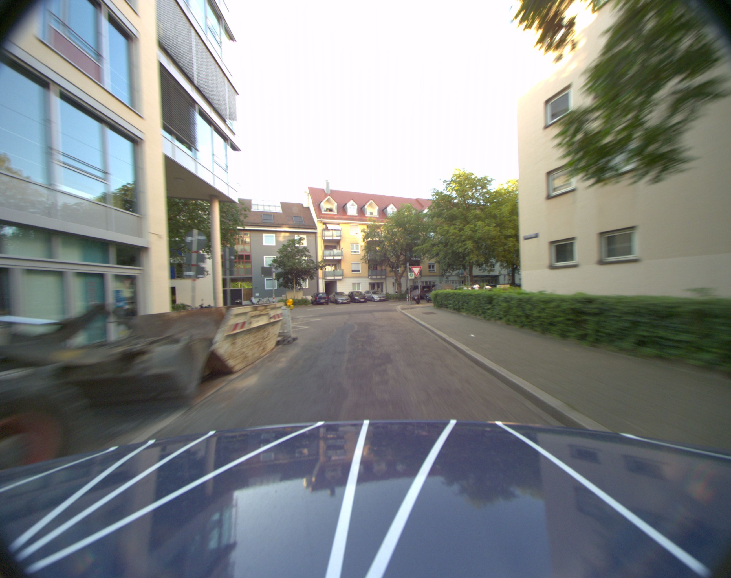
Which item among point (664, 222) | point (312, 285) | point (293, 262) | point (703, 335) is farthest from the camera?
point (312, 285)

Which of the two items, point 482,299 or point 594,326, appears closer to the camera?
point 594,326

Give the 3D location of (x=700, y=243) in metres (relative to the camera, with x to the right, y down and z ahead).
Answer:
(8.65, -1.25, 6.66)

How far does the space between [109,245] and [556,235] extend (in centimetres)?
1457

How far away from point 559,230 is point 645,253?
2684mm

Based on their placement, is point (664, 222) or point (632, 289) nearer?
point (664, 222)

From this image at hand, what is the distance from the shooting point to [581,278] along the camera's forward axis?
9.18 metres

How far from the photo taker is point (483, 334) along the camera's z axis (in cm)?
833

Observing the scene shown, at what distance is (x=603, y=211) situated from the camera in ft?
28.0

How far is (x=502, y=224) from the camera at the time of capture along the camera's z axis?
79.3 feet

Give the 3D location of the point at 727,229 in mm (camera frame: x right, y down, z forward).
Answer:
(8780, -1526, 6255)

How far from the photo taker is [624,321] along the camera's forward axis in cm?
485

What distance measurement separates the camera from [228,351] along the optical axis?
4832 mm

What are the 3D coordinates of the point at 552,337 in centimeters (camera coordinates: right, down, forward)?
(492, 121, 679)

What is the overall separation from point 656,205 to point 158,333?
43.3 ft

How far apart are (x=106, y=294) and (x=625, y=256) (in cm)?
1545

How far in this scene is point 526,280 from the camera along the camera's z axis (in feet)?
36.4

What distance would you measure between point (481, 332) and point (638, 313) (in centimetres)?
446

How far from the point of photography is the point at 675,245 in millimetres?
7060

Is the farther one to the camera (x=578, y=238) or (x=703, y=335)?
(x=578, y=238)

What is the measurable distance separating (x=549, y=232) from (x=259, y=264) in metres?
31.5

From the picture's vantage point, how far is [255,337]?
5930 millimetres

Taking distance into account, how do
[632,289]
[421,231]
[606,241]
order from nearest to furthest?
1. [632,289]
2. [606,241]
3. [421,231]
